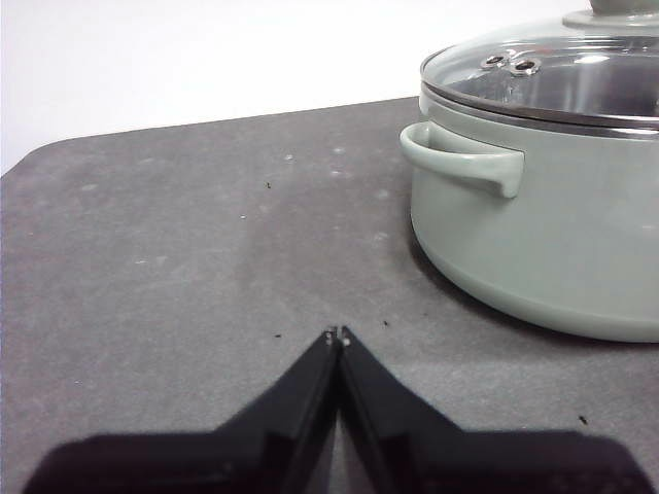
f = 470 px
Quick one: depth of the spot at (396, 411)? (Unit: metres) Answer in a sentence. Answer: In this image, the depth of the spot at (396, 411) is roughly 0.085 m.
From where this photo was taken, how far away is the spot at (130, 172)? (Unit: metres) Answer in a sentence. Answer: The spot at (130, 172) is at a depth of 0.585 m.
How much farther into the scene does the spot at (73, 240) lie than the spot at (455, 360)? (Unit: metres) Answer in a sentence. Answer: Relative to the spot at (455, 360), the spot at (73, 240) is further back by 0.165 m.
